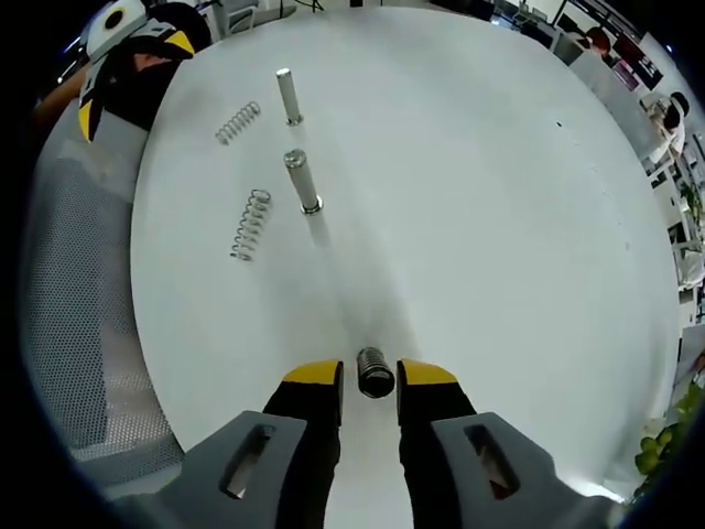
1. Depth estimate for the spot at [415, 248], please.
158 millimetres
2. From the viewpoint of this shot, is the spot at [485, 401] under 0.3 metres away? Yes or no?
yes
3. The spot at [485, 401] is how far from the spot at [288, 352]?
147 millimetres
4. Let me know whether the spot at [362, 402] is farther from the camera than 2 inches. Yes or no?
yes
